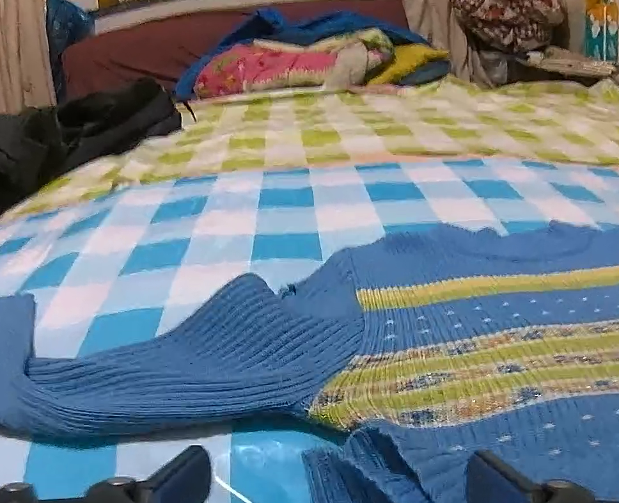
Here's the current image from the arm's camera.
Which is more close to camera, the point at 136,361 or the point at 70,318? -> point at 136,361
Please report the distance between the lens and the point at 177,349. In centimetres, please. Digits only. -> 25
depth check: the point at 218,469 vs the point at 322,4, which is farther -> point at 322,4
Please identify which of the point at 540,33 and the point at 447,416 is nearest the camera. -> point at 447,416
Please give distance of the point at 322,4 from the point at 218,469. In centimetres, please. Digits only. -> 218
